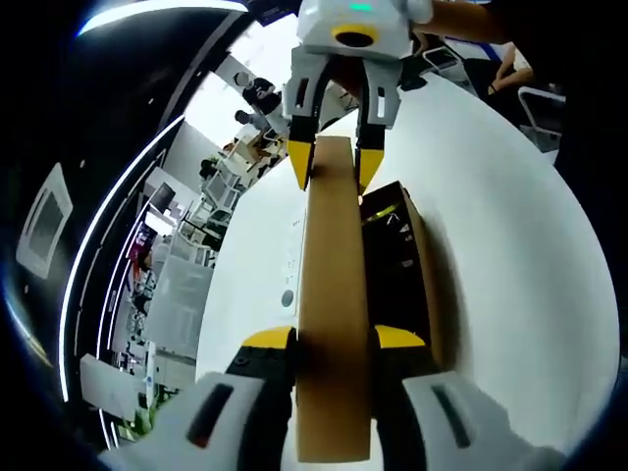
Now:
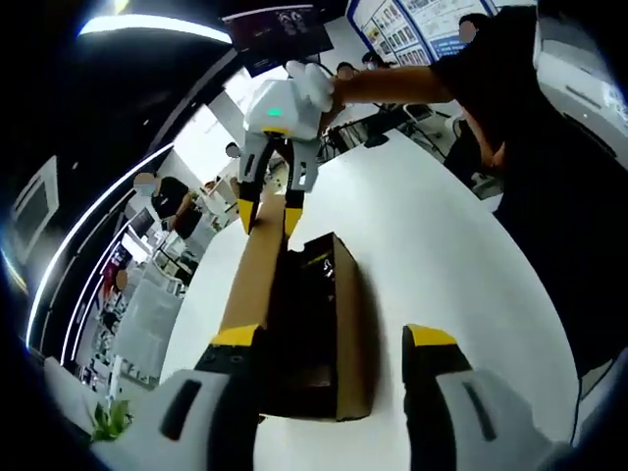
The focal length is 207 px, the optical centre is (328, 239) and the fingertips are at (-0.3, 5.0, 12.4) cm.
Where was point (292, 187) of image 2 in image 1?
[369, 121]
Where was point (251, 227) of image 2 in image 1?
[308, 178]
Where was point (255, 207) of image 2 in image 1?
[312, 151]
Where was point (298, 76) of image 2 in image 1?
out of view
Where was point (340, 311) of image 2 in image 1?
[424, 276]
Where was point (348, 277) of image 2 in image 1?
[420, 235]
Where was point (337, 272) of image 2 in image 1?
[413, 228]
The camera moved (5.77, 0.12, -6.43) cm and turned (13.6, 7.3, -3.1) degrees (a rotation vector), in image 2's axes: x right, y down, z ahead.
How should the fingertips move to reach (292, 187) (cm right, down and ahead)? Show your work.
Same point in image 1: (369, 121)
Lens distortion: too large to triangulate
Estimated depth: about 23.5 cm
Right of the camera = (x - centre x) * depth / focal length = (292 - 328) * 23.5 / 207 = -4.1 cm
Down from the camera = (y - centre y) * depth / focal length = (187 - 239) * 23.5 / 207 = -5.9 cm
Offset = (right, down, depth) - fingertips = (-4.1, -5.9, 23.5) - (-0.3, 5.0, 12.4) = (-3.8, -10.9, 11.1) cm
Is that point where the fingertips would close? no
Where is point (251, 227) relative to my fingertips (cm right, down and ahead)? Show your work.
Same point in image 1: (308, 178)
Lens distortion: too large to triangulate
Estimated depth: about 25.6 cm
Right of the camera: about -10.0 cm
Down from the camera: about -1.6 cm
Offset = (right, down, depth) - fingertips = (-10.0, -1.6, 25.6) - (-0.3, 5.0, 12.4) = (-9.7, -6.6, 13.2) cm
Is that point where the fingertips would close? no
